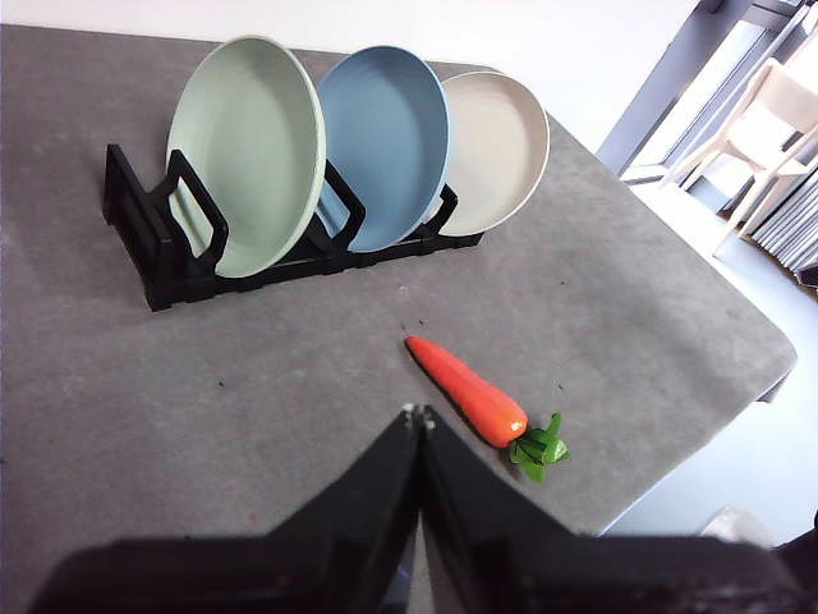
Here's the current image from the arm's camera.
The carrot lies, in relation to the rack seen at 177,275, on the right side of it in the image.
Toward the rack seen at 177,275, the carrot must move in the image in this vertical direction: up.
